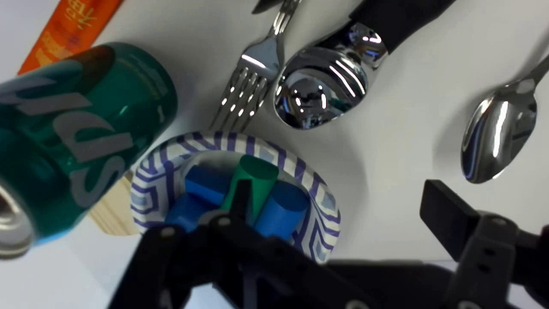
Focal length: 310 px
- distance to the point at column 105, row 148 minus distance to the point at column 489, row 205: -9.0 centimeters
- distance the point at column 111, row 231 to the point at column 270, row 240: 27.0 centimeters
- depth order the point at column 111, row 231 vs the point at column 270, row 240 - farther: The point at column 111, row 231
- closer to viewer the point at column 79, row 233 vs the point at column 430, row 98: The point at column 430, row 98
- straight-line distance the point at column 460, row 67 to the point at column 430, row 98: 2.3 centimeters
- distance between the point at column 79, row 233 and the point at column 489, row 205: 37.8 centimeters
